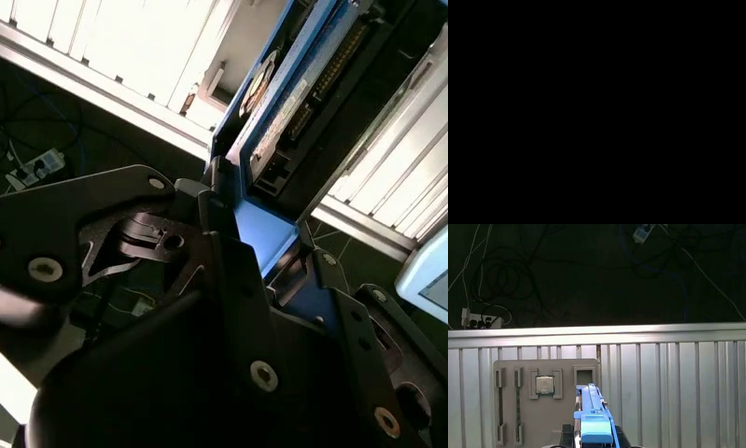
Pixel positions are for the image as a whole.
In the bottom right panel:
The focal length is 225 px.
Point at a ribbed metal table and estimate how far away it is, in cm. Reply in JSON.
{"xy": [679, 396], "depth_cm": 45.6}
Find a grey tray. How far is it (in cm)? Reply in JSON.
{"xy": [509, 407], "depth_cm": 44.3}
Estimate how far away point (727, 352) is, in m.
0.456
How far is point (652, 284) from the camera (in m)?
1.303
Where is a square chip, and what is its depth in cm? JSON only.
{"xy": [544, 385], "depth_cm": 43.4}
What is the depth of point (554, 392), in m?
0.435
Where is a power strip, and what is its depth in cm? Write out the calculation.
Location: (479, 320)
Edge pixels: (460, 318), (501, 319)
Apparent span = √((501 - 460)² + (319 - 318)²) = 41 px
True span ≈ 22.2 cm
Depth = focal length · true span / apparent span = 225 · 22.2 / 41 = 121.8 cm
